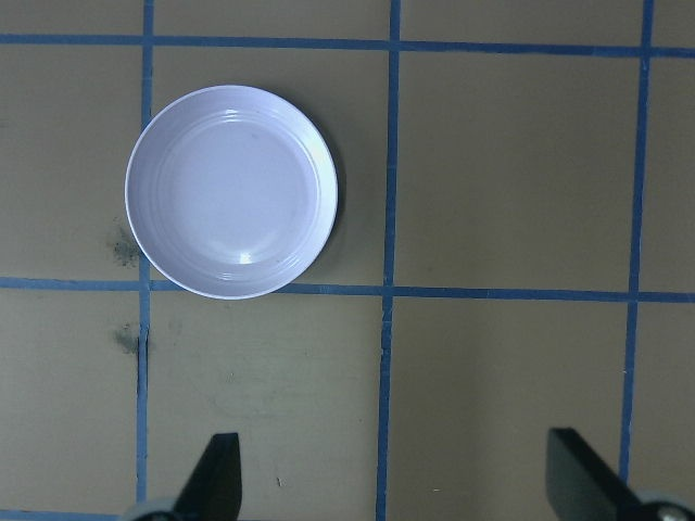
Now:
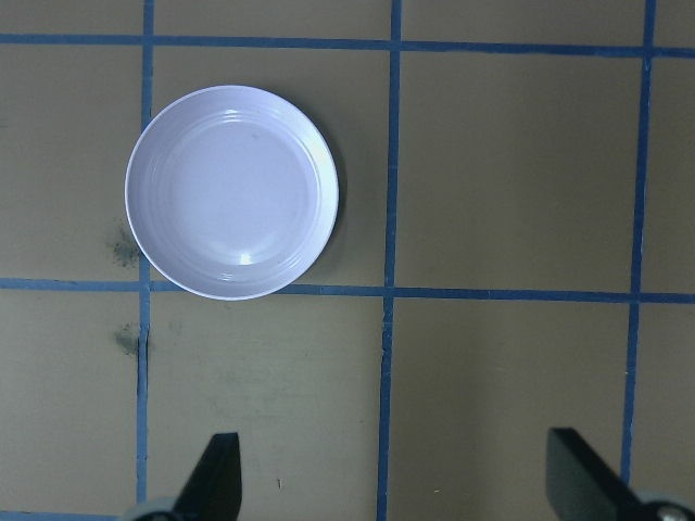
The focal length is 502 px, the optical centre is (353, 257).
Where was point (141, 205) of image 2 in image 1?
[141, 205]
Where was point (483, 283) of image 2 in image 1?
[482, 283]
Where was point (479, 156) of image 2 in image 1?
[478, 156]
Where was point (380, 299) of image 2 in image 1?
[379, 298]
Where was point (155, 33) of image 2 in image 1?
[155, 33]
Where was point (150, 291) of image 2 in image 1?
[150, 290]
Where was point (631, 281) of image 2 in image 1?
[629, 280]
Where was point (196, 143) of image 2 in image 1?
[195, 143]
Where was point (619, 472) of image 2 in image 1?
[618, 472]
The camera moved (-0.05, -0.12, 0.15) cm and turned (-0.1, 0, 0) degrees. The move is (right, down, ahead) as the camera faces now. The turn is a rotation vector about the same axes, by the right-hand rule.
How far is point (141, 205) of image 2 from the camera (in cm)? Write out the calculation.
Match in image 1: (141, 205)
Lens distortion: small
Without the rotation = (141, 205) rotated by (0.1, 0, 0) degrees = (141, 204)
Shift in y = 204 - 205 = -1 px, too small to triangulate
Estimated depth: about 47.4 cm
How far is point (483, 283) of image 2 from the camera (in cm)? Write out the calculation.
Match in image 1: (482, 283)
Lens distortion: small
Without the rotation = (482, 283) rotated by (0.1, 0, 0) degrees = (482, 282)
Shift in x = 482 - 483 = -1 px, too small to triangulate
Estimated depth: about 48.9 cm
